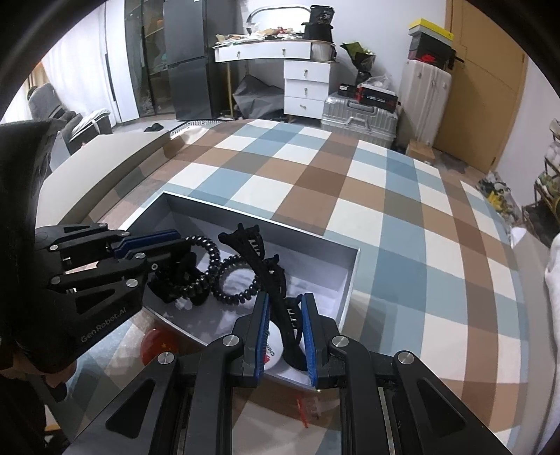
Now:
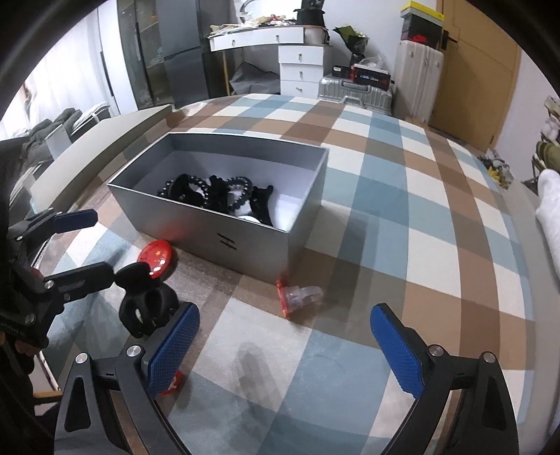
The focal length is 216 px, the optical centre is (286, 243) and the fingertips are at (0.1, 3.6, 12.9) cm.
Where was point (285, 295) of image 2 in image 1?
[304, 410]
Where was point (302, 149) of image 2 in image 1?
[333, 245]
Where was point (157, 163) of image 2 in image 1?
[154, 226]
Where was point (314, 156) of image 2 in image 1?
[347, 252]
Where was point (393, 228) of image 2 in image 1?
[410, 315]
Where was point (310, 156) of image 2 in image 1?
[343, 252]
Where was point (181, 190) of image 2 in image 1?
[184, 269]
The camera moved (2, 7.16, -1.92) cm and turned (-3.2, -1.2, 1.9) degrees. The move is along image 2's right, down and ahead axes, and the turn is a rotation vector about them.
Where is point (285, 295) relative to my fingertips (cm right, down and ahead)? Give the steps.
In image 1: (304, 410)
Lens distortion: too large to triangulate
Depth ≈ 14.0 cm
Right of the camera = (x - centre x) × depth / focal length = (285 - 286) × 14.0 / 216 = -0.1 cm
Down from the camera = (y - centre y) × depth / focal length = (295 - 243) × 14.0 / 216 = 3.4 cm
From the fingertips = (right, down, depth) - fingertips = (-0.1, 3.4, 14.0) - (0.1, 3.6, 12.9) = (-0.2, -0.2, 1.1) cm
Between the fingers? maybe
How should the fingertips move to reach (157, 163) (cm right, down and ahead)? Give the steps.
In image 1: (154, 226)
Lens distortion: too large to triangulate
Depth ≈ 20.1 cm
Right of the camera ≈ -14.6 cm
Down from the camera ≈ -9.0 cm
From the fingertips = (right, down, depth) - fingertips = (-14.6, -9.0, 20.1) - (0.1, 3.6, 12.9) = (-14.7, -12.6, 7.2) cm
Between the fingers? no
